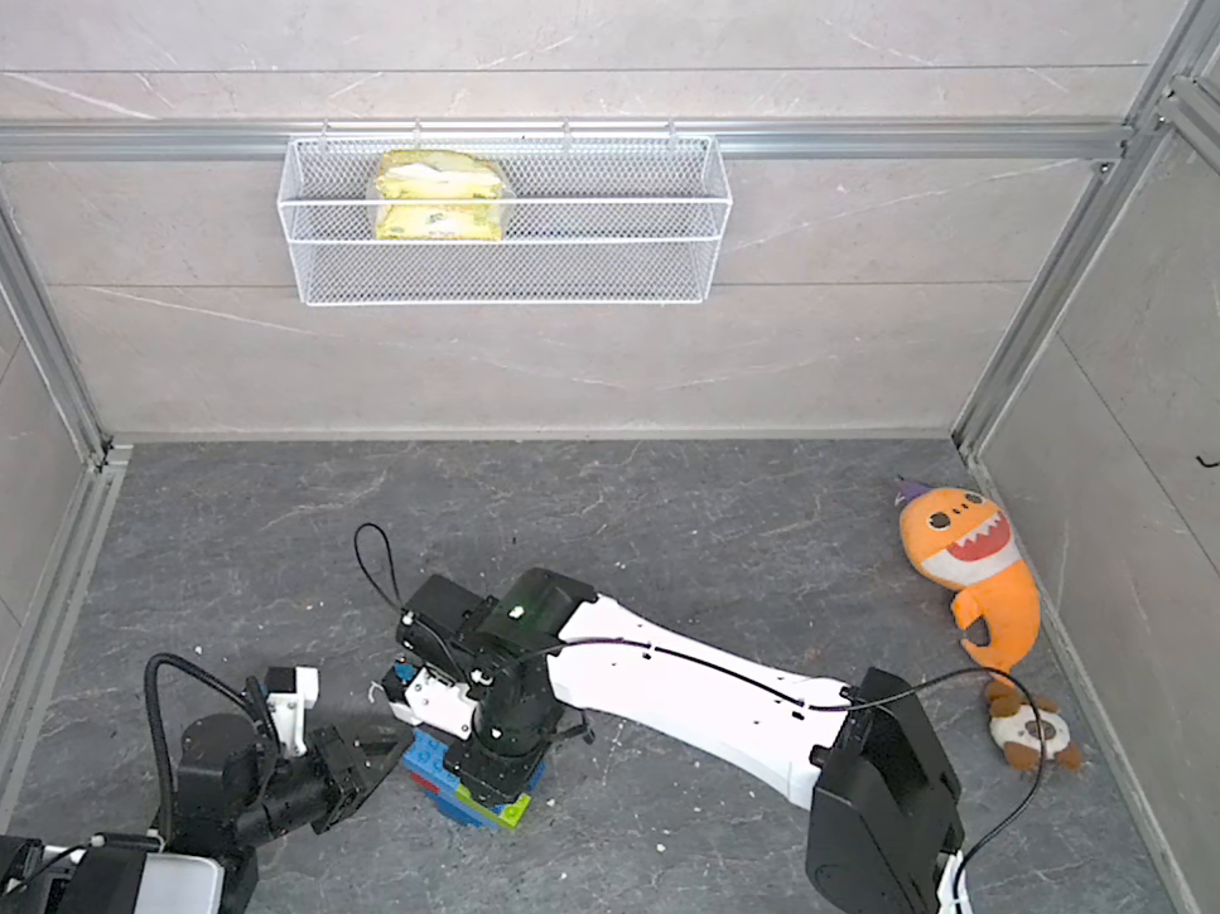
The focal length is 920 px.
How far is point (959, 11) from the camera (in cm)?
85.8
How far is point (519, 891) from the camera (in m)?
0.86
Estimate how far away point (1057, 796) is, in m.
0.92
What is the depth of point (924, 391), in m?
1.22
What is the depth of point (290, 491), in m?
1.18
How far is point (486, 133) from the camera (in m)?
0.90
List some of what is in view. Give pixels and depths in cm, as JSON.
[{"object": "green lego brick", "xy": [510, 815], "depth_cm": 83.3}, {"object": "white wire mesh basket", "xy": [363, 221], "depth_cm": 90.7}, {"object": "yellow packet in basket", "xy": [403, 174], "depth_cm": 88.2}, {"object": "orange shark plush toy", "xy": [963, 540], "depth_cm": 101.9}]
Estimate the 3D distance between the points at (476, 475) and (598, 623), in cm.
61.4
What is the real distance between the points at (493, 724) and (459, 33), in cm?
63.8
